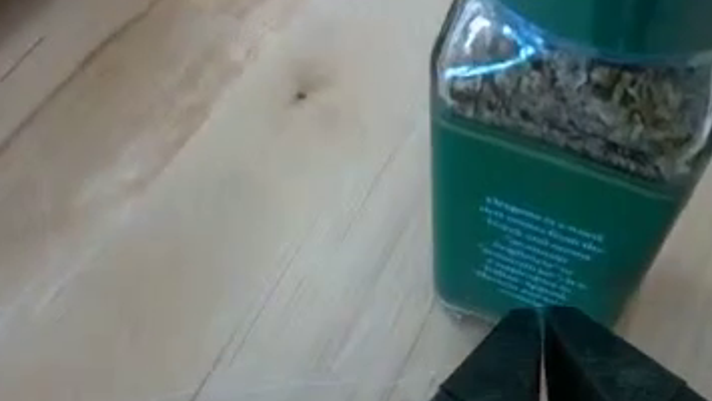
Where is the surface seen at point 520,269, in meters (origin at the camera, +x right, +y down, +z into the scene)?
(0.031, 0.013, 0.117)

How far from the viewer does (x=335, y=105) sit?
7.76 inches

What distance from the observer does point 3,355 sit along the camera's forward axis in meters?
0.164

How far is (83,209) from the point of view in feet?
0.609

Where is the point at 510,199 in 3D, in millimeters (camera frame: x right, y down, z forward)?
(26, 0, 105)

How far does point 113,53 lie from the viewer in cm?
21.8

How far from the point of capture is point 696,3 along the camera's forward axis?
0.066 meters

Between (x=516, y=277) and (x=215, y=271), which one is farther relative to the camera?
(x=215, y=271)

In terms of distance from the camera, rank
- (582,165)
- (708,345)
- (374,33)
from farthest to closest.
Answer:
(374,33) → (708,345) → (582,165)

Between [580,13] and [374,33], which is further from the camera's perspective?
[374,33]

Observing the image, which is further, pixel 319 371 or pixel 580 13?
pixel 319 371

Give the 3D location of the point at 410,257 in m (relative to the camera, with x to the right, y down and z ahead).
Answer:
(0.014, 0.015, 0.166)

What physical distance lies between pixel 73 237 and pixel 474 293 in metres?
0.107

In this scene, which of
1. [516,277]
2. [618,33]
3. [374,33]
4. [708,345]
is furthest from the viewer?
[374,33]

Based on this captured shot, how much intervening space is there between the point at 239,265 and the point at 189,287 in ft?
0.042

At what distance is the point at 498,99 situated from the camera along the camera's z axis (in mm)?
92

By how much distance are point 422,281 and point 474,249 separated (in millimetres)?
44

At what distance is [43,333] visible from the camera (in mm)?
166

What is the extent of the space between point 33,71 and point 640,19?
0.196 m

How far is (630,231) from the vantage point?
3.84 inches

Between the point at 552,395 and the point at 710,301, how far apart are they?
0.274 feet

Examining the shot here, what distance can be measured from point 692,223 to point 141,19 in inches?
7.17

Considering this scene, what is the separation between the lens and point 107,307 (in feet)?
0.551
